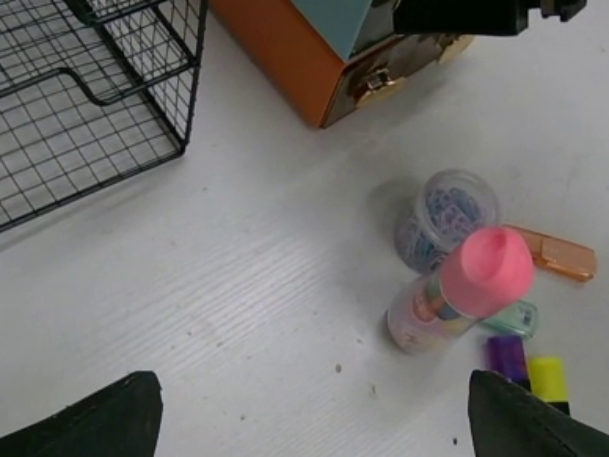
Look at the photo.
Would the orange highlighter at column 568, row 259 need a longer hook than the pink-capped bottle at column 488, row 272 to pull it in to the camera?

yes

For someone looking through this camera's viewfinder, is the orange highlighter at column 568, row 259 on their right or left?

right

